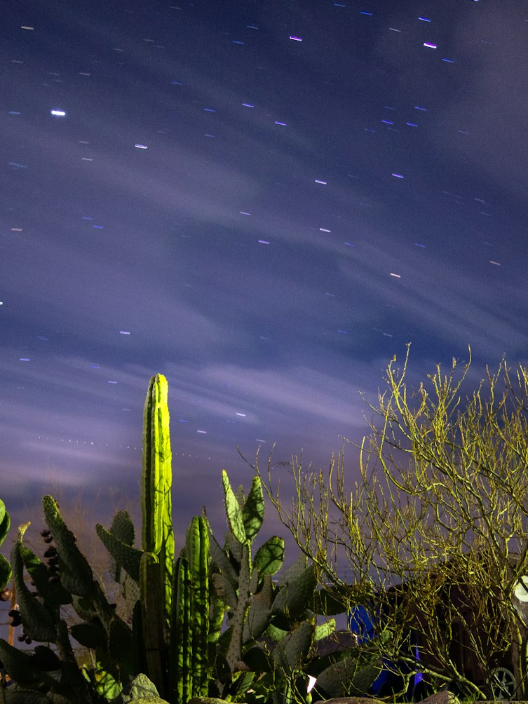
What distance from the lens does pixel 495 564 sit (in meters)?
6.61

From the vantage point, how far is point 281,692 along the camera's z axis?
6597 millimetres

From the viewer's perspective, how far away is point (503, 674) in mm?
9129

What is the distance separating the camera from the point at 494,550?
6582 mm

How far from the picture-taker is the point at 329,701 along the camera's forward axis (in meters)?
5.46

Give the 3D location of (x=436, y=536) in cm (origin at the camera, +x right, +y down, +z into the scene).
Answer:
(139, 149, 670)

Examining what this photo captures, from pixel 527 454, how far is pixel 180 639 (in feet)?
10.0

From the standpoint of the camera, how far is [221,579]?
22.2ft

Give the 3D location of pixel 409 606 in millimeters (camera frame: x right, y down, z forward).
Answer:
(1299, 2268, 7383)

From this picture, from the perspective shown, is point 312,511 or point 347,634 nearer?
point 312,511

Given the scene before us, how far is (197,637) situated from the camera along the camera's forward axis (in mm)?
6013

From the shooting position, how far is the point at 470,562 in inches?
258

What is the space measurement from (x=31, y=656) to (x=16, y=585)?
0.58 metres

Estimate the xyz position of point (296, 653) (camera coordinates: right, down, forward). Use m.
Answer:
(0.25, 2.25, 6.16)

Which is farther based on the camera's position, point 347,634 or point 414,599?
point 347,634

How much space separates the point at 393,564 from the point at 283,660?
1179 mm

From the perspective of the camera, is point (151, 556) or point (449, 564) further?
point (449, 564)

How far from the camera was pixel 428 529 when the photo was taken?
264 inches

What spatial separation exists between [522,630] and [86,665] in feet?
22.3

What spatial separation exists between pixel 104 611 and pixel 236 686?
1.27m

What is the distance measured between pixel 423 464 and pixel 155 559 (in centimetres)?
227
